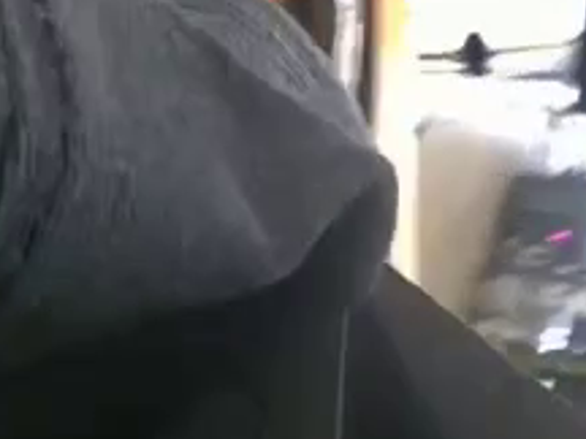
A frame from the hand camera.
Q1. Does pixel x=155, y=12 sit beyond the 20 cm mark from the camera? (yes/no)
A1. no

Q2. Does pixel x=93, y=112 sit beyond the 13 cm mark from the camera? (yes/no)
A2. no

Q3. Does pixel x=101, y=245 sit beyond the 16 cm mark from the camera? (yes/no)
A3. no

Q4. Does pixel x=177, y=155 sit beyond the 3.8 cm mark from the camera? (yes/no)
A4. yes

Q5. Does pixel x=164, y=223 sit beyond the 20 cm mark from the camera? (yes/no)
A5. no

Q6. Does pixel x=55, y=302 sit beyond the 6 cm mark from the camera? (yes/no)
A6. yes

